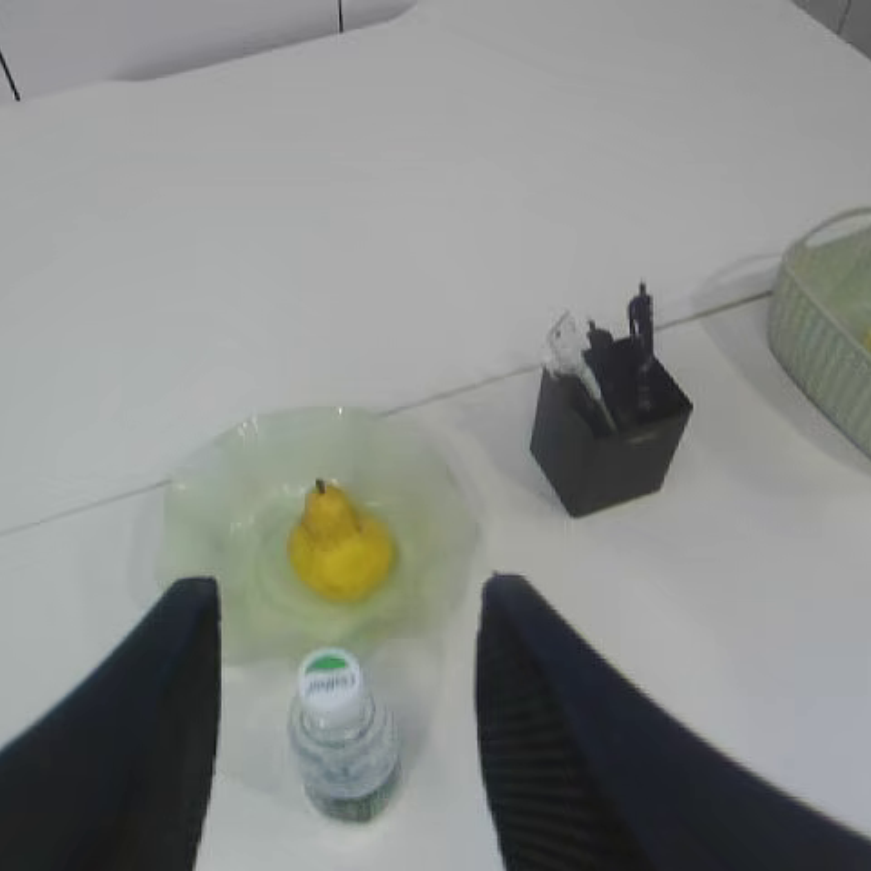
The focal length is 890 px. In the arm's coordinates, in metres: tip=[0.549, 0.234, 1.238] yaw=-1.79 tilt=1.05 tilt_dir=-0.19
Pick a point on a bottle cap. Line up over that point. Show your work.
Bottle cap: pixel (332, 690)
Spot straight below the gripper: below the picture
Error right in the picture ≈ -0.017 m
Error up in the picture ≈ 0.108 m
Picture right, in the arm's axes = (cos(yaw), sin(yaw)) = (cos(-1.79), sin(-1.79)) = (-0.217, -0.976)
Picture up, in the arm's axes = (-sin(yaw), cos(yaw)) = (0.976, -0.217)
Move = error right × picture right + error up × picture up = -0.017 × (-0.217, -0.976) + 0.108 × (0.976, -0.217) = (0.109, -0.007) m
Target = tip + move = (0.549, 0.234) + (0.109, -0.007) = (0.658, 0.227) m
Length of the move = √(0.109² + (-0.007)²) = 0.109 m
Lined up before moving (within 0.02 m)? 0.109 ≥ 0.02, so no
